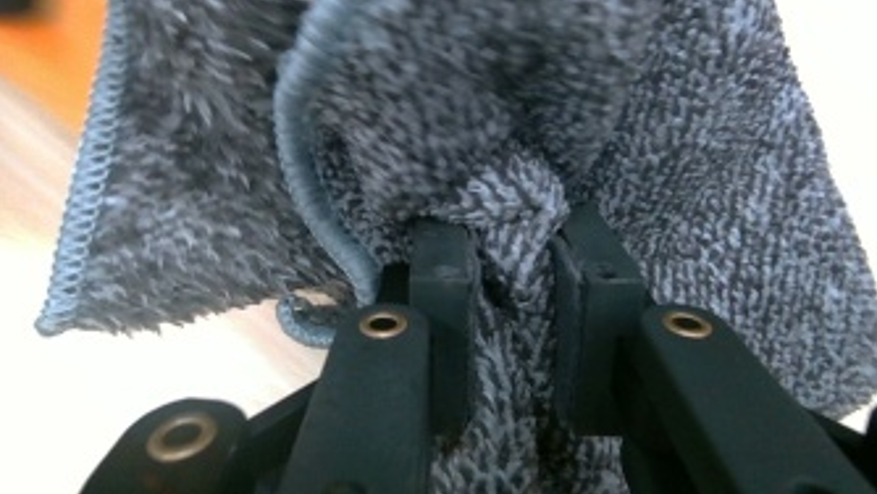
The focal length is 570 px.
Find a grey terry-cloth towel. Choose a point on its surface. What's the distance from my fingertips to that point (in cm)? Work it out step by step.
Where the fingertips would meet: at (496, 230), depth ~ 11.2 cm
Grey terry-cloth towel: at (481, 53), depth ~ 8.4 cm
Ahead = object depth - fingertip depth = 8.4 - 11.2 = -2.8 cm
Right of the fingertips ~ -0.4 cm
Down from the fingertips ~ -2.8 cm
Total distance = sqrt(ahead**2 + right**2 + down**2) = sqrt((-2.8)**2 + (-0.4)**2 + (-2.8)**2) = 4.0 cm
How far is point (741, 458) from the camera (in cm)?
5.0
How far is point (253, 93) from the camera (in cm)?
8.9
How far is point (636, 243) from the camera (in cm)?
11.6
